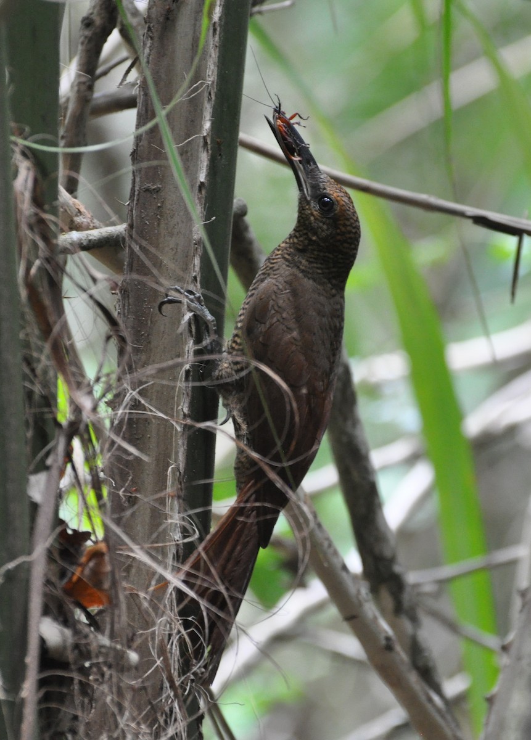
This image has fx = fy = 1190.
* **the bird near (274, 393) depth estimate:** 534 mm
* **the point at (197, 92) camera depth:** 385 mm
* **which nearer the point at (216, 220) or the point at (7, 557):** The point at (7, 557)
